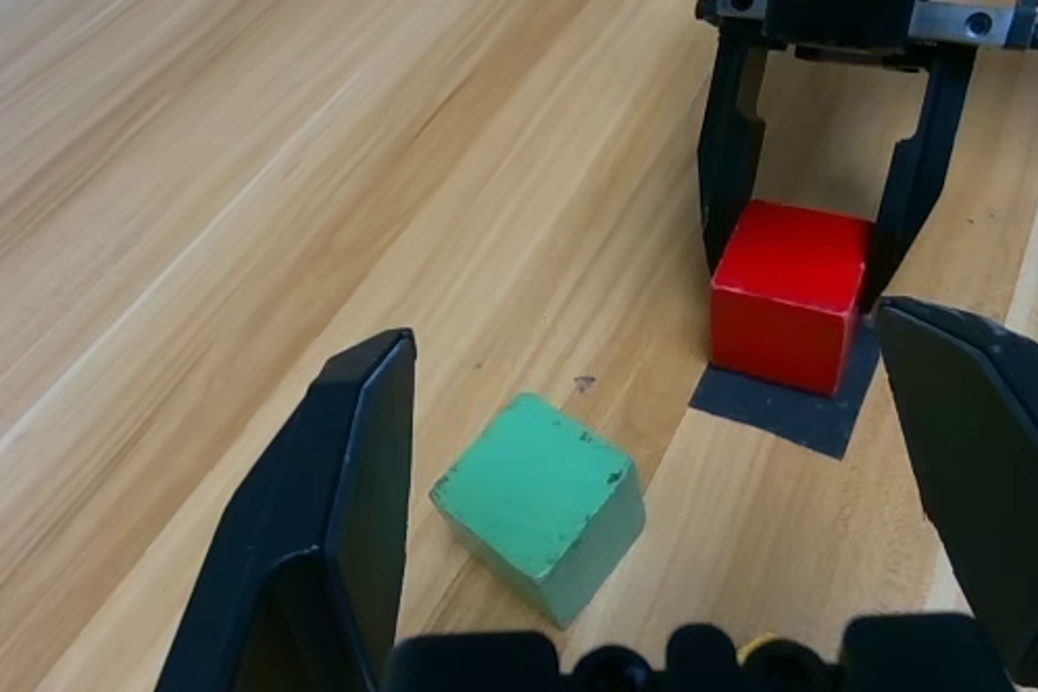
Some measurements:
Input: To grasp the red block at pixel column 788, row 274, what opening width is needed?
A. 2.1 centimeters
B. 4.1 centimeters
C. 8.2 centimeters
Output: B
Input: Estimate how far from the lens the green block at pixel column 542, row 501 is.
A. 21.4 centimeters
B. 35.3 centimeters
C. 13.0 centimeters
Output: A
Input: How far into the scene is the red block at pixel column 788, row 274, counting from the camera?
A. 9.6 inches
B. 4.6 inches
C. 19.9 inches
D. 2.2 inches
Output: A
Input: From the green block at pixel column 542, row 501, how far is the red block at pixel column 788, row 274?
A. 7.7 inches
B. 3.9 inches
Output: B
